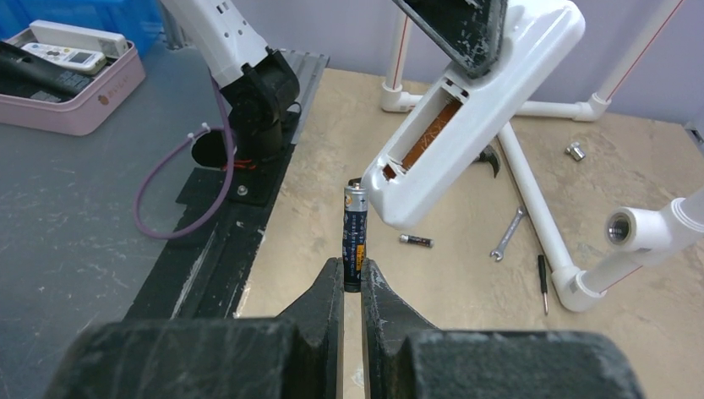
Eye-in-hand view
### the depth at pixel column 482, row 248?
Estimated at 47.1 centimeters.

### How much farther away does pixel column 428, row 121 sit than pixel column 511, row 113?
Roughly 2.7 centimeters farther from the camera.

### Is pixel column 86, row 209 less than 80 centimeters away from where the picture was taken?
Yep.

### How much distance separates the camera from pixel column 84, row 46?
Estimated at 60.5 centimeters.

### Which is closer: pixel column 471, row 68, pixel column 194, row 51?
It's pixel column 471, row 68.

